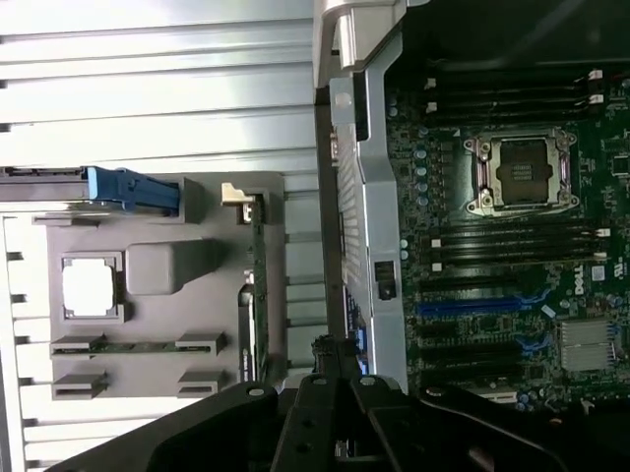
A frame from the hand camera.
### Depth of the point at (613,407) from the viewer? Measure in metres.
0.350 metres

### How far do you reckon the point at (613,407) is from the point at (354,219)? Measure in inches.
12.4 inches

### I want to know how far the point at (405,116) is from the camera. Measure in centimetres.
34.0 centimetres

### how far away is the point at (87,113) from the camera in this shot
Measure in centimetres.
35.8 centimetres

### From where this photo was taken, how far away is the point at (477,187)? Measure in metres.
0.341 metres

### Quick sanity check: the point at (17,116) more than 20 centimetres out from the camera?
yep

